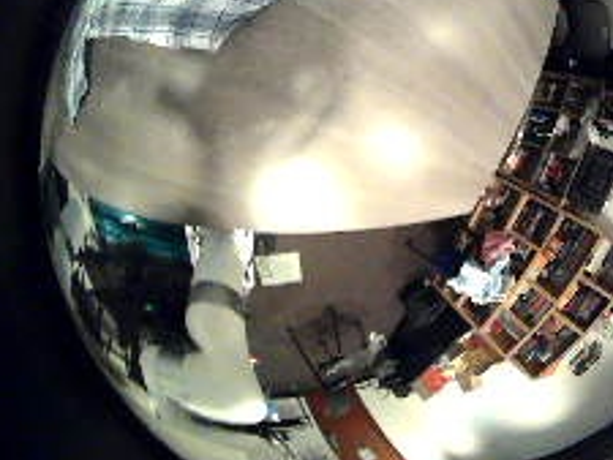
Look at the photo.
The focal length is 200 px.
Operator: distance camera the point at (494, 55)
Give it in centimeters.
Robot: Looks like 17.0 cm.
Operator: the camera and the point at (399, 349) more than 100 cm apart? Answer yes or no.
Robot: yes
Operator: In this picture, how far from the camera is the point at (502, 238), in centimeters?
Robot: I'd estimate 94.4 cm.
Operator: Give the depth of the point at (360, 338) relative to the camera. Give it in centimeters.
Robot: 252.8 cm from the camera.
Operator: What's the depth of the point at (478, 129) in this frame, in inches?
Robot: 10.7 in or so.
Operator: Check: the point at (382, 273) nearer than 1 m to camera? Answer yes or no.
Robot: no
